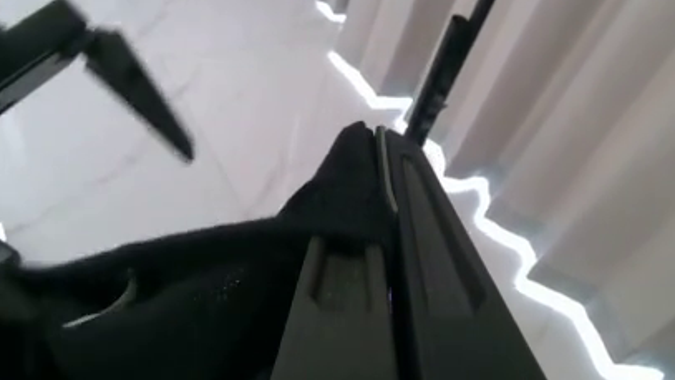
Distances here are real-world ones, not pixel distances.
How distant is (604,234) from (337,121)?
2.594 ft

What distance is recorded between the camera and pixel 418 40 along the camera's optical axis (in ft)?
5.052

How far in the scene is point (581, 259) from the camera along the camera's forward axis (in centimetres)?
130.1

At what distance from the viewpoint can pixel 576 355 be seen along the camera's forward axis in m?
1.285

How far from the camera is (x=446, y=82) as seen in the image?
79.4cm

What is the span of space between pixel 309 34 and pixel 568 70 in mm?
967

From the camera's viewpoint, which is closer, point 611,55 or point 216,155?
point 611,55

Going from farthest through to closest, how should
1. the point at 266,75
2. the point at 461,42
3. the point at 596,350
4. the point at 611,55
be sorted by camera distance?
the point at 266,75 → the point at 596,350 → the point at 611,55 → the point at 461,42

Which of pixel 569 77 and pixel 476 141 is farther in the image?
pixel 476 141

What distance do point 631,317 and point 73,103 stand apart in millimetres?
1513

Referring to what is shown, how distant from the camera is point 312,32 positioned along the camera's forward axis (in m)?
1.880

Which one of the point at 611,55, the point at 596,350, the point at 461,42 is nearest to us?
the point at 461,42

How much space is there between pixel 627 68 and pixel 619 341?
2.096 feet

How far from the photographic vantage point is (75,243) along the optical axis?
1.197 metres

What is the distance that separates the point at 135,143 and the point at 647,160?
3.997 ft

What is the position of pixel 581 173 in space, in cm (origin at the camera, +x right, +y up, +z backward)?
(56.4, 4.0, -124.0)

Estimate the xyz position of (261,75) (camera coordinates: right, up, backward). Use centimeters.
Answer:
(-24.3, 36.9, -169.3)

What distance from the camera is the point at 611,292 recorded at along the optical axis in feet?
4.205

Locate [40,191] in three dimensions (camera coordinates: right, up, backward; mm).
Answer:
(-707, -3, -1261)

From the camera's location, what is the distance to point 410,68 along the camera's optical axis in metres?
1.625

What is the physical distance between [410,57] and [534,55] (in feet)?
1.469

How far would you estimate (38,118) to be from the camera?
1.395m

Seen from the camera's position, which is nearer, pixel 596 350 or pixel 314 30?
pixel 596 350
